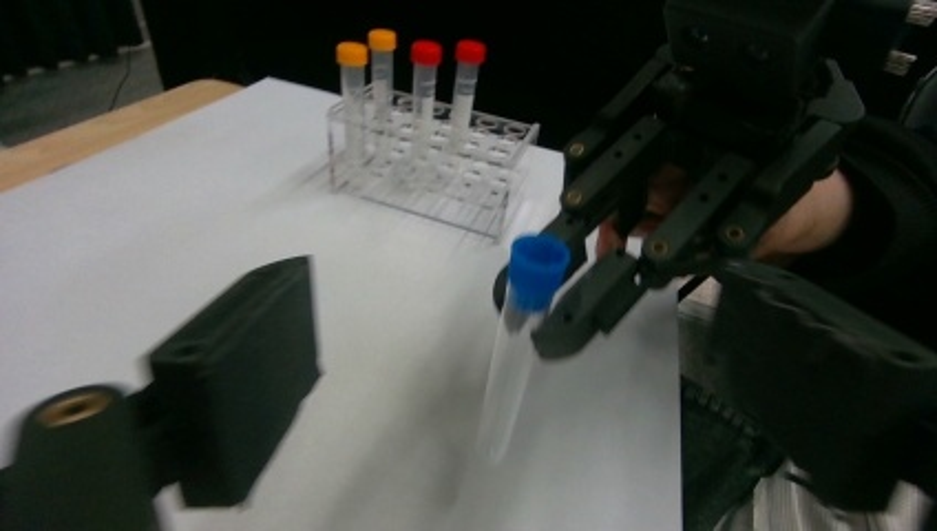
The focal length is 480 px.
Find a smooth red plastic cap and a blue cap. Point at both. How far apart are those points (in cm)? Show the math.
Smooth red plastic cap: pixel (425, 49), depth ~ 34.9 cm
Blue cap: pixel (538, 264), depth ~ 13.9 cm
Offset in the image plane ~ 16.5 cm
Depth offset = 34.9 - 13.9 = 21.0 cm
Total distance = sqrt(offset in the image plane**2 + depth offset**2) = sqrt(16.5**2 + 21.0**2) = 26.7 cm
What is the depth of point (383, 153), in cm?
39.9
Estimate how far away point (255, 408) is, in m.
0.079
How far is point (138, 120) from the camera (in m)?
0.506
